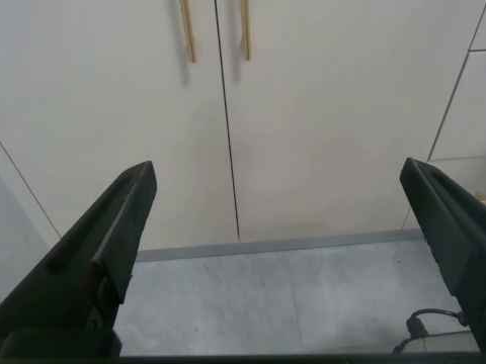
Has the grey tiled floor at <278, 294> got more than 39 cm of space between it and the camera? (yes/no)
yes
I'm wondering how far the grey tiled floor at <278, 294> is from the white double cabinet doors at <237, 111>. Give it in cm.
about 47.4 cm
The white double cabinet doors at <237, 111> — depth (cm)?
about 57.5 cm
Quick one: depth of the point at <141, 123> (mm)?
about 581 mm
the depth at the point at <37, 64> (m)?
about 0.511 m
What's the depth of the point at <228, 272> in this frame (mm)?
about 866 mm
